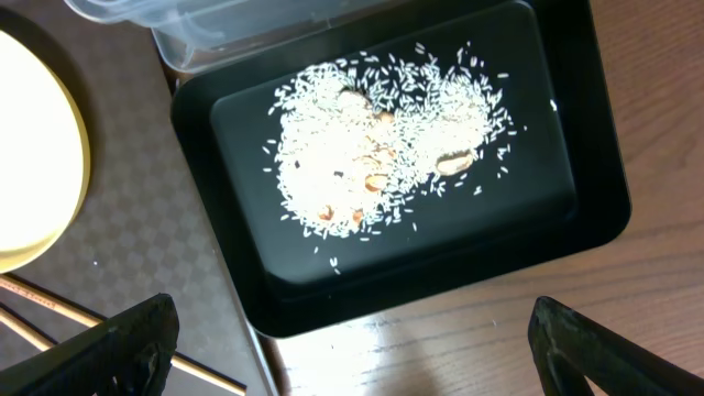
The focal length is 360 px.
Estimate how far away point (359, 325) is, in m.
0.293
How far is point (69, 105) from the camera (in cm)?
25.4
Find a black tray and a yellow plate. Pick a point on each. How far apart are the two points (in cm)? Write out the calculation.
Black tray: at (546, 212), depth ≈ 27.4 cm
Yellow plate: at (45, 154), depth ≈ 27.0 cm
Gap across the image ≈ 38.7 cm
Depth gap = 27.4 − 27.0 = 0.4 cm
Straight-line distance = √(gap across the image² + depth gap²) = √(38.7² + 0.4²) = 38.7 cm
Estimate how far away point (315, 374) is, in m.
0.300
